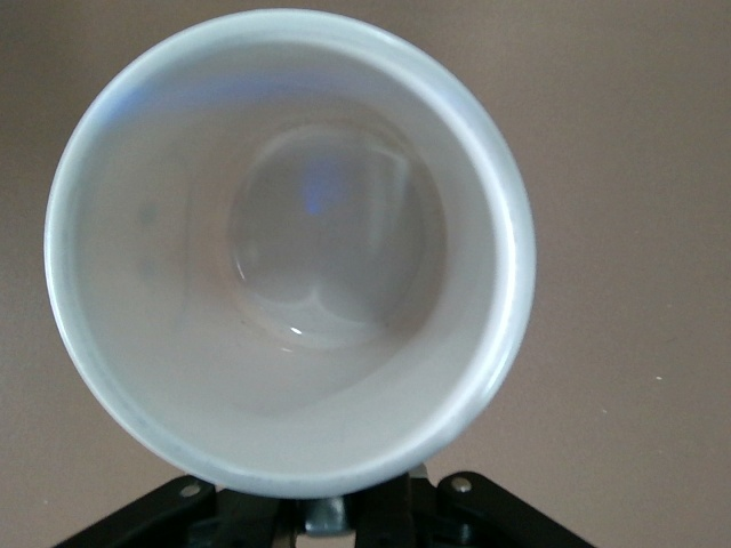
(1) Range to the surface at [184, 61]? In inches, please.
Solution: Its depth is about 3.5 inches.
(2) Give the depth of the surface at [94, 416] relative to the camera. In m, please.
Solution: Maybe 0.181 metres.
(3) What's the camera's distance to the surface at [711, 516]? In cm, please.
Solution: 19.1 centimetres from the camera.
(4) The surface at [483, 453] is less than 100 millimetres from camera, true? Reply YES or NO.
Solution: NO
